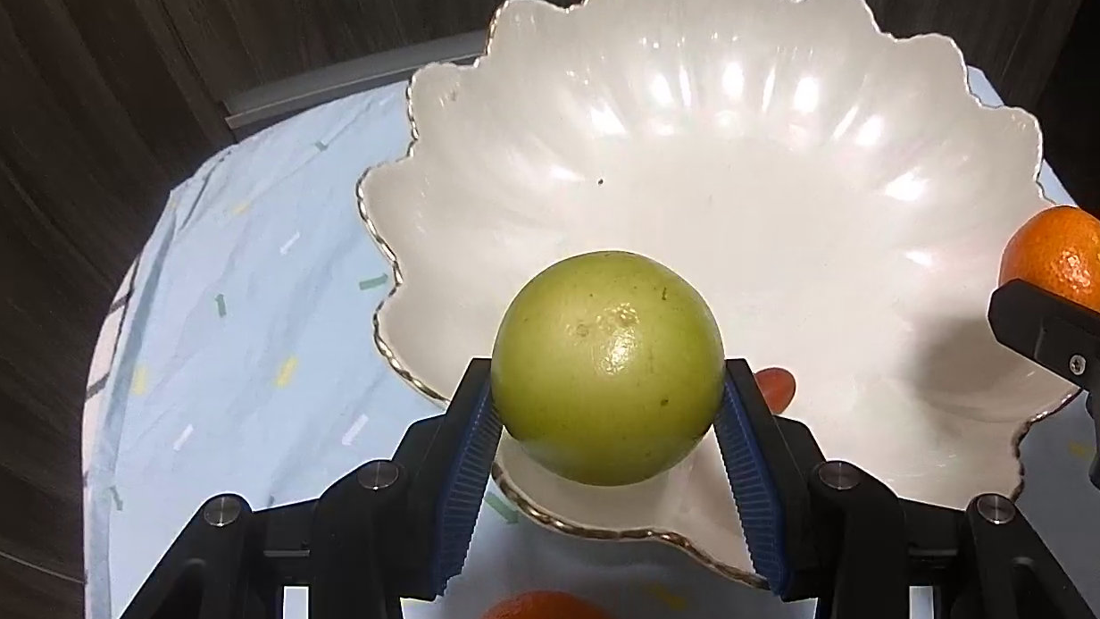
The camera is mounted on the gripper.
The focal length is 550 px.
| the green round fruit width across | 4 centimeters |
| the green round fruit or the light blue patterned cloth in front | The green round fruit |
